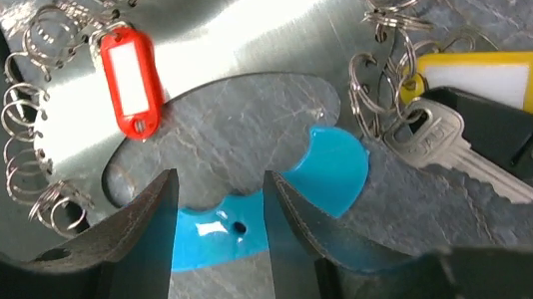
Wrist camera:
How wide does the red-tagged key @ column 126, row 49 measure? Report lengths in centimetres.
about 2.2 cm
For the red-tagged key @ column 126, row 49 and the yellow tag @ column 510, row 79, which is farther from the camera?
the red-tagged key
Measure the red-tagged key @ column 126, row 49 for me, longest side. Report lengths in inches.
about 1.9 in
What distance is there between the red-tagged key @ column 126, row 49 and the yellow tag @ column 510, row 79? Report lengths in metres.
about 0.143 m
